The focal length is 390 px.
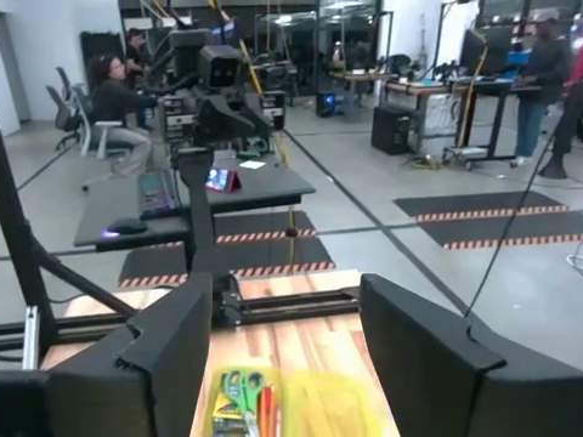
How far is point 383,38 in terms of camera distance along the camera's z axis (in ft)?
19.427

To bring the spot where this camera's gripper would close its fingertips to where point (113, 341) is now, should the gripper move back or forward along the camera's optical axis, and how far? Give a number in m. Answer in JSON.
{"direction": "back", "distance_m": 0.046}

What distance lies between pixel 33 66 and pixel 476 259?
6.351 metres

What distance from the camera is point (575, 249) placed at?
3057mm

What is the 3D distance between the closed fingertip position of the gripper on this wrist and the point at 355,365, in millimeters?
754

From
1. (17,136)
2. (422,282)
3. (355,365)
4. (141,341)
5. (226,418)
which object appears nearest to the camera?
(141,341)

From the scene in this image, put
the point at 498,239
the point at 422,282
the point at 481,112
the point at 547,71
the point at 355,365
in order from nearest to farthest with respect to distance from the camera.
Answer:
1. the point at 355,365
2. the point at 422,282
3. the point at 498,239
4. the point at 547,71
5. the point at 481,112

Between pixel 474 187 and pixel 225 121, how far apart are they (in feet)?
13.872

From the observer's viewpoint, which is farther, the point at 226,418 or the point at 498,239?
the point at 498,239

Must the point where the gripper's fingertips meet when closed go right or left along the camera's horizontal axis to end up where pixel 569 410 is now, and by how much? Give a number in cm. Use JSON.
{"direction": "right", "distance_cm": 3.3}

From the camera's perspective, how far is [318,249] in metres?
3.014

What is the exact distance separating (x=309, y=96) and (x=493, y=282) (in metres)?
4.776

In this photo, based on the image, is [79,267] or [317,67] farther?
[317,67]

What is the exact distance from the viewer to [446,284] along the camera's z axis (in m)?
2.603

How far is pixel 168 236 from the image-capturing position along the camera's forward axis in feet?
3.973

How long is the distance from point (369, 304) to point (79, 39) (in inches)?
266.14

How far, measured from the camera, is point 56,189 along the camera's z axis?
161.69 inches

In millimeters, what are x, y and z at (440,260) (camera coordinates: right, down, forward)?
(1043, 297, 2893)

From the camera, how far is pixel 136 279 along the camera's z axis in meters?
2.543

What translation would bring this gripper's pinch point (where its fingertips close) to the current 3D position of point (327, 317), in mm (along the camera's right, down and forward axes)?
(82, 215, 830)

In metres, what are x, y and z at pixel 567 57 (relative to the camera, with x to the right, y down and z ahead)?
(2.903, -1.702, 4.440)

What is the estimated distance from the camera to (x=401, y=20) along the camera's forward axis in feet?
18.774

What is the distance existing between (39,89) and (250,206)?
19.955ft

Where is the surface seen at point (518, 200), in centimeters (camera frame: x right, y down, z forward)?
(211.7, -16.5, 390.7)

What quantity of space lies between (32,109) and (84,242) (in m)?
6.094

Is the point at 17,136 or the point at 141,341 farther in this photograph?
the point at 17,136

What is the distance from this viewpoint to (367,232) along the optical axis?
3294 millimetres
